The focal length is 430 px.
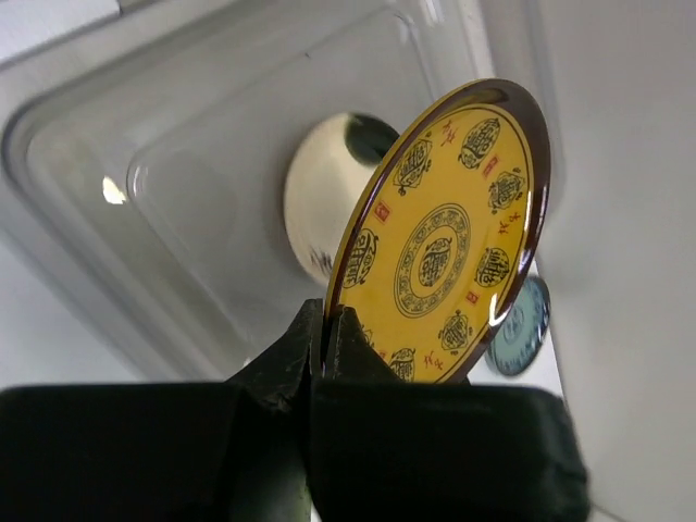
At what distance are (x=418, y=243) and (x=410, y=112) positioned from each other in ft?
0.908

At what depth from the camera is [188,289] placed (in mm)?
307

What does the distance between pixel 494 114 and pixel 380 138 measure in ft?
0.684

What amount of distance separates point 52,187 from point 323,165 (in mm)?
193

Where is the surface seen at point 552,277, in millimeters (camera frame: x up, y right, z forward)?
(-19, 307, 638)

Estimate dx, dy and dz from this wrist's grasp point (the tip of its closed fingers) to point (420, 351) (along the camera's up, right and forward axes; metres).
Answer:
(-0.027, 0.042, 0.064)

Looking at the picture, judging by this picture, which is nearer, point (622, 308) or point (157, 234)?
point (157, 234)

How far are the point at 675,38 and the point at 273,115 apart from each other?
1.171 feet

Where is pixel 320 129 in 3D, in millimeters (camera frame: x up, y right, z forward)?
(110, -23, 347)

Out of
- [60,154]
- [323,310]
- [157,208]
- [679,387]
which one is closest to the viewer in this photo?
[323,310]

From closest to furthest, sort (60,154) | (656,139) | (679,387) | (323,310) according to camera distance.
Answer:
1. (323,310)
2. (60,154)
3. (656,139)
4. (679,387)

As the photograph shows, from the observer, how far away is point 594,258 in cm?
56.6

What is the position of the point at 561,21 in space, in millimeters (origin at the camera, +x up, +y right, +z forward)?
(245, 214, 424)

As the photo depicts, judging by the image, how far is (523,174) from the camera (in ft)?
0.695

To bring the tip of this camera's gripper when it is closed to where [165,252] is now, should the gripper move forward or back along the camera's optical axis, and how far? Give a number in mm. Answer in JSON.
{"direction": "forward", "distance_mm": 144}

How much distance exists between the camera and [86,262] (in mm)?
264

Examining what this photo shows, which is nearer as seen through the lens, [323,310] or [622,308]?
[323,310]

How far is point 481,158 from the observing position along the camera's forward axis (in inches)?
7.45

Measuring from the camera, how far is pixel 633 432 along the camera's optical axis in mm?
714

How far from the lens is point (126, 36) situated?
0.841ft

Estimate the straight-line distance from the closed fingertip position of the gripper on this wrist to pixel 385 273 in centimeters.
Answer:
3.4

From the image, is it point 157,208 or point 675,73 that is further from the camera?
point 675,73

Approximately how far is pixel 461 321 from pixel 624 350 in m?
0.532

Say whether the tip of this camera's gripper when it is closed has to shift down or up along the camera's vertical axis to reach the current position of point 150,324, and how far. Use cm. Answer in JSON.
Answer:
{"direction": "down", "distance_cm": 2.5}

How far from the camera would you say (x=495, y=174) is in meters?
0.202

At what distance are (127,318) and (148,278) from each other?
0.029 m

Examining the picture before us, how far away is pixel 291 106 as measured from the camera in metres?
0.337
